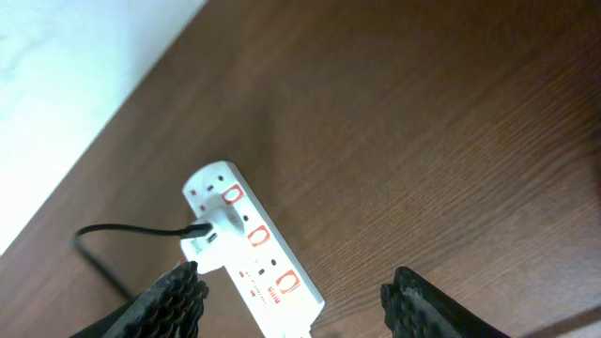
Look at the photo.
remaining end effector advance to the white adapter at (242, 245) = 18.1 cm
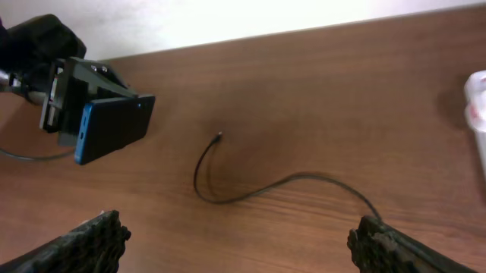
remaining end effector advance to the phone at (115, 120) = 21.6 cm
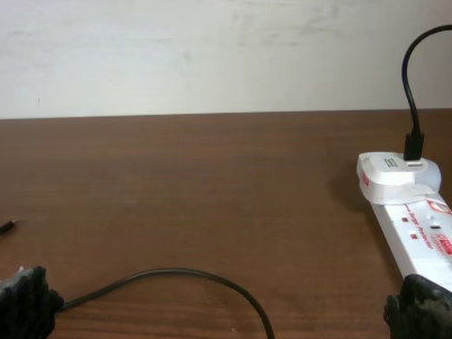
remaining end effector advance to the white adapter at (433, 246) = 17.2 cm
